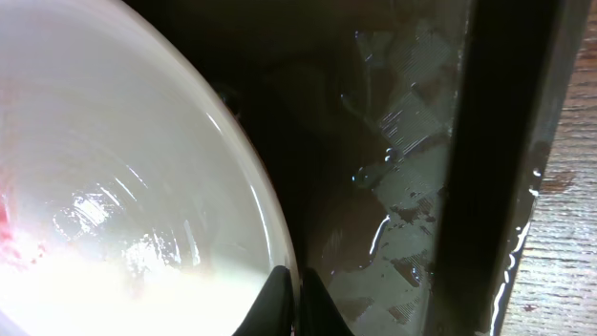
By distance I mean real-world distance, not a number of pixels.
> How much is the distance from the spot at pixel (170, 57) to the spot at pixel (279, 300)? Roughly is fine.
approximately 3 inches
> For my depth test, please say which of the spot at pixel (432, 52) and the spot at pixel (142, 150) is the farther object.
the spot at pixel (142, 150)
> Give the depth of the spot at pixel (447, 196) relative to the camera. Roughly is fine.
approximately 3 inches
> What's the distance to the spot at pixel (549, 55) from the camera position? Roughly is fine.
approximately 3 inches
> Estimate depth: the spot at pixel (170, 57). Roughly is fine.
approximately 3 inches
